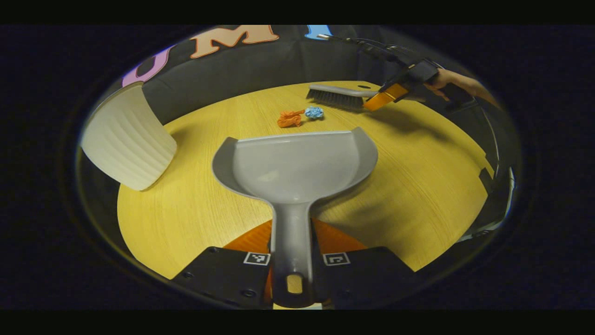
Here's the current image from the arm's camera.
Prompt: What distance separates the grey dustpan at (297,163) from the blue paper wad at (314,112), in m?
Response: About 0.141 m

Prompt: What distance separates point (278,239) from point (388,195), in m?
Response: About 0.144 m

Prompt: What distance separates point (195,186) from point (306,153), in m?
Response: About 0.183 m

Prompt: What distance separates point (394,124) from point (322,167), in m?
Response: About 0.231 m

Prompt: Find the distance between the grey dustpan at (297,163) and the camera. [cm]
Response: About 20.3 cm

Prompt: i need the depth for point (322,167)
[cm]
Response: About 19.4 cm

